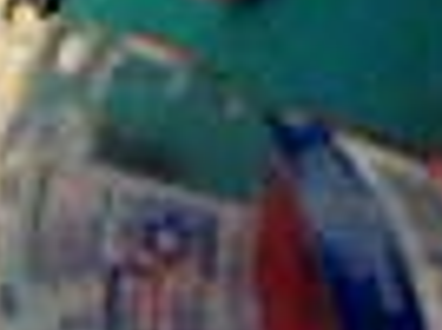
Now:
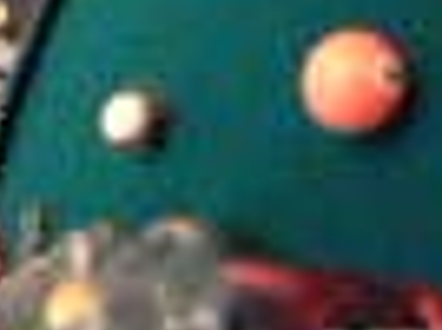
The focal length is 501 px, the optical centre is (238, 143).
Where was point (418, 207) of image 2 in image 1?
[278, 55]
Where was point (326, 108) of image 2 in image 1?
out of view
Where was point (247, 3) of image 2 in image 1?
out of view
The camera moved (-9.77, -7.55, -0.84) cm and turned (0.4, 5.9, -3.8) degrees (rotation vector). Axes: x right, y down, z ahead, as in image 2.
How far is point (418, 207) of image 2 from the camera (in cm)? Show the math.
Match in image 1: (278, 55)
Lens distortion: too large to triangulate
Depth by eye ~ 25.4 cm
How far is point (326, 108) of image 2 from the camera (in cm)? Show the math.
Match in image 1: out of view, so can't triangulate
Depth by eye ~ 26.8 cm
